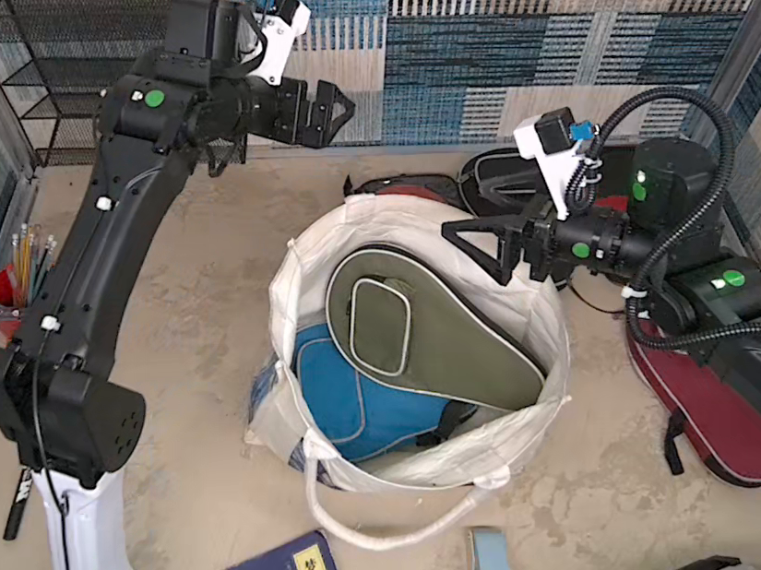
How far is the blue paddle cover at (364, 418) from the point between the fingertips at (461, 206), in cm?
32.9
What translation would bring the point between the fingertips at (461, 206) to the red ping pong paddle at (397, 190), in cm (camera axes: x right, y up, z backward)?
-2.6, 3.4, -44.8
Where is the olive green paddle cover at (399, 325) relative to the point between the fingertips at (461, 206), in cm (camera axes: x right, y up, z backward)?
-5.0, -13.9, -12.8
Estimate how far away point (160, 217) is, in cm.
56.0
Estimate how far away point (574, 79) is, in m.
1.177
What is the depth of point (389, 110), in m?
1.217
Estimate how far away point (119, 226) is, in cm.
52.2
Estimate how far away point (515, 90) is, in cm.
119.2
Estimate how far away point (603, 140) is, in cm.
60.4
